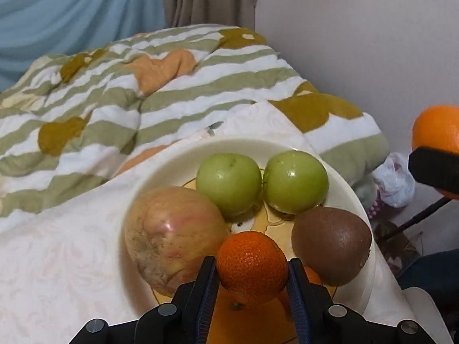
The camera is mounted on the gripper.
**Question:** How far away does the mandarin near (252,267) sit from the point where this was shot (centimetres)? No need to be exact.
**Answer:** 10 cm

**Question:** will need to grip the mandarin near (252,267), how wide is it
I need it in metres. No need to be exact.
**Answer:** 0.03 m

